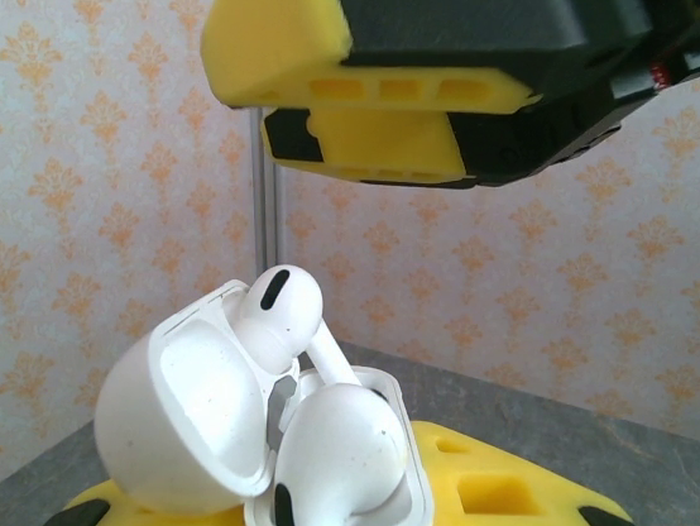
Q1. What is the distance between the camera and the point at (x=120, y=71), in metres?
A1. The camera is separated from the point at (x=120, y=71) by 0.541 metres.

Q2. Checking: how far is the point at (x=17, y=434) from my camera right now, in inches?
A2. The point at (x=17, y=434) lies at roughly 19.9 inches from the camera.

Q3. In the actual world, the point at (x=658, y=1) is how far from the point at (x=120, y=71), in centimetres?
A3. The distance separating the point at (x=658, y=1) and the point at (x=120, y=71) is roughly 57.3 centimetres.

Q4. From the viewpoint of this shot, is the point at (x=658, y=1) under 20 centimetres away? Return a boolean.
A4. true

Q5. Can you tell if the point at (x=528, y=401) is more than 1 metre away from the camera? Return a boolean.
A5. false

